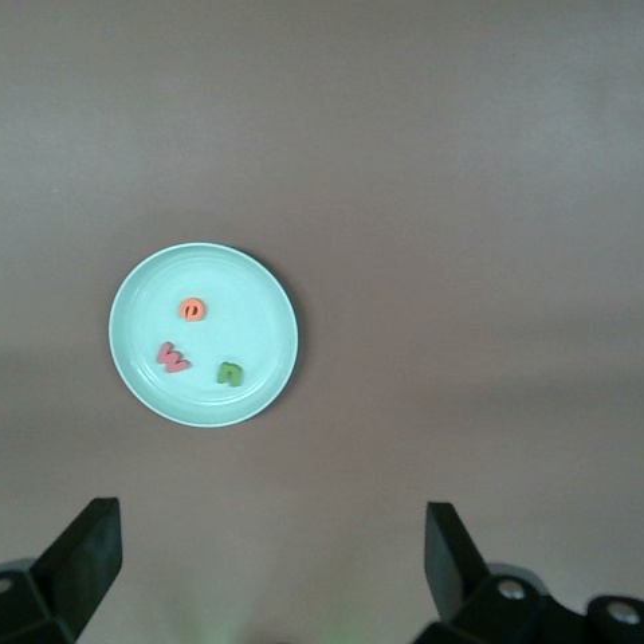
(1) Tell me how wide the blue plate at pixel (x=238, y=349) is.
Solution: That'd be about 19.8 cm.
